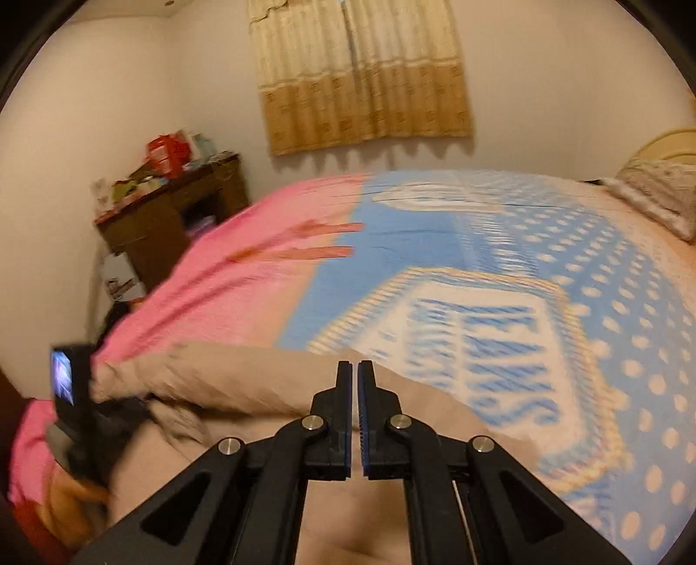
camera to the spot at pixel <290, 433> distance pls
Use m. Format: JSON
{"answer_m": 0.067}
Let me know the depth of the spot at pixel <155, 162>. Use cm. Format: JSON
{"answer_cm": 136.6}
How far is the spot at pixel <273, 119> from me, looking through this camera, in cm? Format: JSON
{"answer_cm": 154.3}
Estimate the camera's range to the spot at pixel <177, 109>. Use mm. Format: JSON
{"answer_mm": 1514}
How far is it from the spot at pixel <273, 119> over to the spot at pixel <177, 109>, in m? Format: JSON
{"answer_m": 1.014}
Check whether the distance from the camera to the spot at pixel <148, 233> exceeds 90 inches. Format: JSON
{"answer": false}
